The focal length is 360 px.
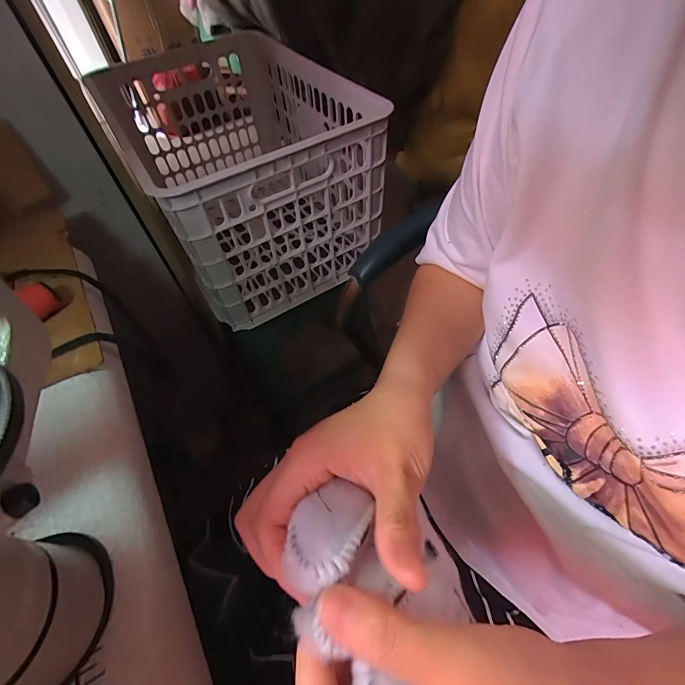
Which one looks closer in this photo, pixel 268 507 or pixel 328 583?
pixel 328 583

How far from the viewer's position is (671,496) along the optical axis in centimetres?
18.5

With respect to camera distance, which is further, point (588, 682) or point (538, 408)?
point (538, 408)

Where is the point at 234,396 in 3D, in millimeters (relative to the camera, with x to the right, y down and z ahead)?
(-249, 125, 830)

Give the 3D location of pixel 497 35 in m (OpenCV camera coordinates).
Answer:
(0.449, -0.892, 1.049)

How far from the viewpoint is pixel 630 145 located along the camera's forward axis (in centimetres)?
15.9

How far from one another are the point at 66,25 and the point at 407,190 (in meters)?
1.553

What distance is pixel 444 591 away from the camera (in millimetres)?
189

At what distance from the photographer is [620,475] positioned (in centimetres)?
21.3

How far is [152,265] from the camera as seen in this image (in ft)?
1.930

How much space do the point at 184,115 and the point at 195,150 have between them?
71 millimetres

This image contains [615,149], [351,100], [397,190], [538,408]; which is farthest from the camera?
[397,190]

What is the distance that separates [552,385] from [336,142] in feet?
1.294

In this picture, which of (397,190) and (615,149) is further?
(397,190)

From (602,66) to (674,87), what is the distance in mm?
29

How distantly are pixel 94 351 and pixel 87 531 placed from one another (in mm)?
130

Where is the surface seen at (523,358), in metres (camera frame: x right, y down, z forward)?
(0.125, 0.011, 0.249)

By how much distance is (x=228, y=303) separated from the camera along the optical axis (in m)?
0.570

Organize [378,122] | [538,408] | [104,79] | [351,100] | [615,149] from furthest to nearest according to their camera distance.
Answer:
[104,79] > [351,100] > [378,122] > [538,408] > [615,149]

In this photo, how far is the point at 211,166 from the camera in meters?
0.829

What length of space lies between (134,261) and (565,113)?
586mm

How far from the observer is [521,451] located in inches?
10.52

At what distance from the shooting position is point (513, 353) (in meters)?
0.253
